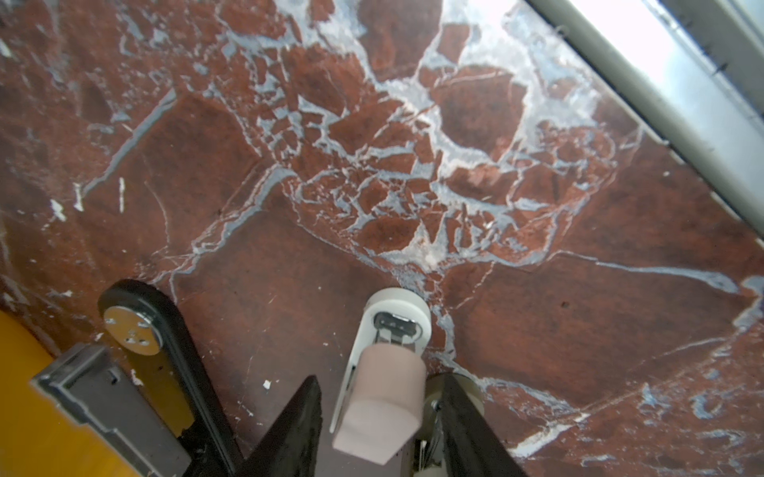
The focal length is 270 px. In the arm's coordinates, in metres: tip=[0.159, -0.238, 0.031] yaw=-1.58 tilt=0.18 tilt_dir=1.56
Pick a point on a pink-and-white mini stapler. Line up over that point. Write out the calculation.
Pink-and-white mini stapler: at (384, 384)
Going straight down, the gripper lands at: (378, 392)
Offset right in the picture ~ 0.004 m
Offset up in the picture ~ 0.021 m
Picture right, in the arm's axes = (cos(yaw), sin(yaw)) = (cos(-1.58), sin(-1.58)) = (-0.009, -1.000)
Picture up, in the arm's axes = (-sin(yaw), cos(yaw)) = (1.000, -0.009)
Move = offset right * picture right + offset up * picture up = 0.004 * (-0.009, -1.000) + 0.021 * (1.000, -0.009) = (0.021, -0.004) m
Target = tip + move = (0.159, -0.238) + (0.021, -0.004) = (0.180, -0.242) m
Distance to move = sqrt(0.021**2 + (-0.004)**2) = 0.021 m
Lined up before moving (within 0.02 m)? 0.021 >= 0.02, so no
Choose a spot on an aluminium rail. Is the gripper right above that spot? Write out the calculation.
Aluminium rail: at (681, 94)
Going straight down, the gripper lands at: (378, 392)
Offset right in the picture ~ 0.073 m
Offset up in the picture ~ 0.088 m
Picture right, in the arm's axes = (cos(yaw), sin(yaw)) = (cos(-1.58), sin(-1.58)) = (-0.009, -1.000)
Picture up, in the arm's axes = (-sin(yaw), cos(yaw)) = (1.000, -0.009)
Move = offset right * picture right + offset up * picture up = 0.073 * (-0.009, -1.000) + 0.088 * (1.000, -0.009) = (0.087, -0.074) m
Target = tip + move = (0.159, -0.238) + (0.087, -0.074) = (0.246, -0.312) m
Distance to move = sqrt(0.087**2 + (-0.074)**2) = 0.114 m
Lined up (within 0.02 m)? 0.114 >= 0.02, so no
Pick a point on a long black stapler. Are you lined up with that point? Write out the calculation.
Long black stapler: at (173, 351)
Going straight down, the gripper lands at: (378, 392)
Offset right in the picture ~ -0.106 m
Offset up in the picture ~ -0.019 m, after correcting for the viewing angle (in raw pixels, the point is above the landing spot)
Picture right, in the arm's axes = (cos(yaw), sin(yaw)) = (cos(-1.58), sin(-1.58)) = (-0.009, -1.000)
Picture up, in the arm's axes = (-sin(yaw), cos(yaw)) = (1.000, -0.009)
Move = offset right * picture right + offset up * picture up = -0.106 * (-0.009, -1.000) + (-0.019) * (1.000, -0.009) = (-0.018, 0.106) m
Target = tip + move = (0.159, -0.238) + (-0.018, 0.106) = (0.141, -0.132) m
Distance to move = sqrt((-0.018)**2 + 0.106**2) = 0.108 m
Lined up (within 0.02 m)? 0.108 >= 0.02, so no
